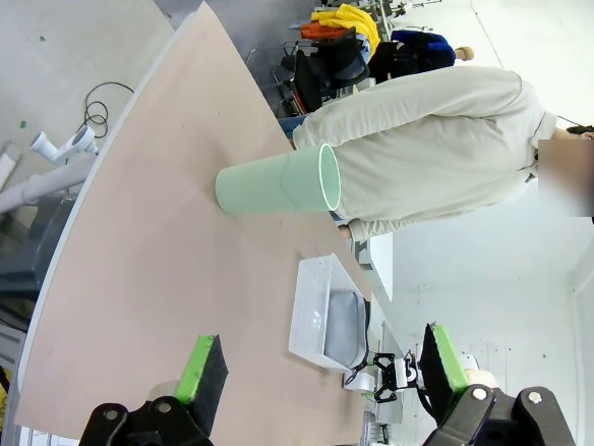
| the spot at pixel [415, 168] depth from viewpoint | 33.8 in. |
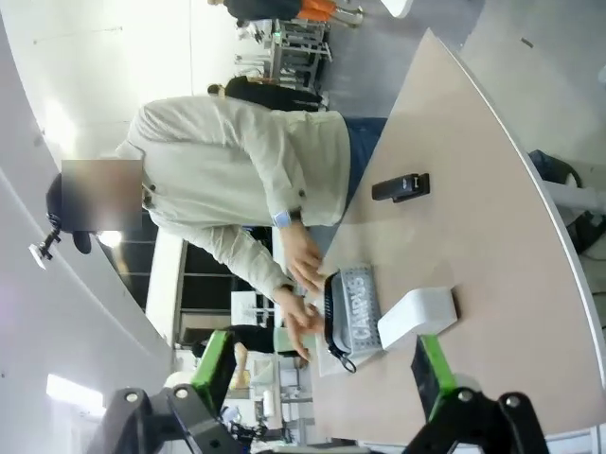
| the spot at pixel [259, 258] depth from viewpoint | 41.0 in. |
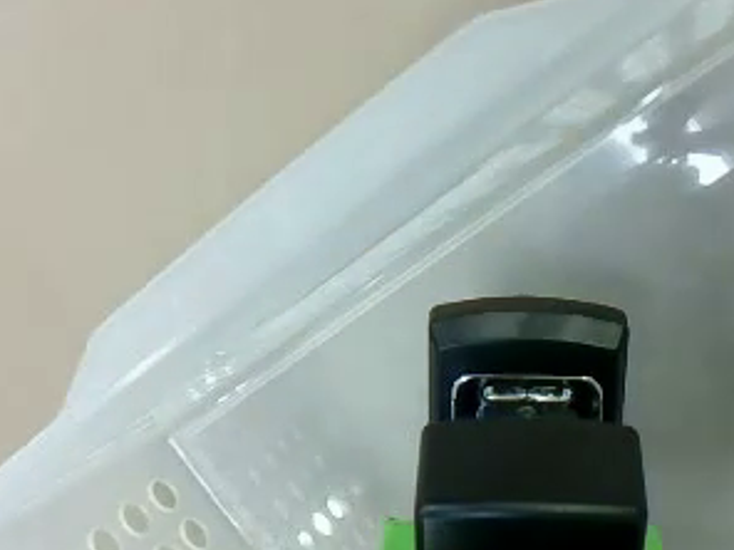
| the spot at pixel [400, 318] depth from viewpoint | 7.6 in. |
